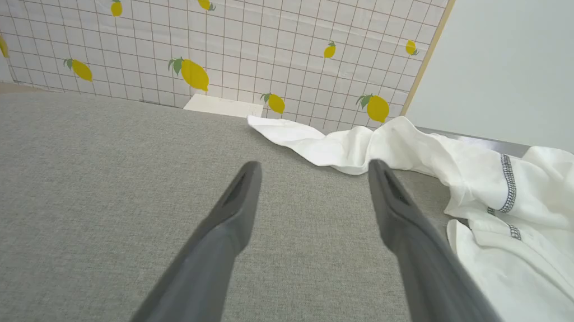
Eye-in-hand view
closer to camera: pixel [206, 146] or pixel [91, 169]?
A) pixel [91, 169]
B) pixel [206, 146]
A
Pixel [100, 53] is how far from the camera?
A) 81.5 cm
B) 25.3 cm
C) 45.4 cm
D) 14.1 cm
A
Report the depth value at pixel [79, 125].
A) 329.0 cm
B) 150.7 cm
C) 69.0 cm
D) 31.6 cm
D
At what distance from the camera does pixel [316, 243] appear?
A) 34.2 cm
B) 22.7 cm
B
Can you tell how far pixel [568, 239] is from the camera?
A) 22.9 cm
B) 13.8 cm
A
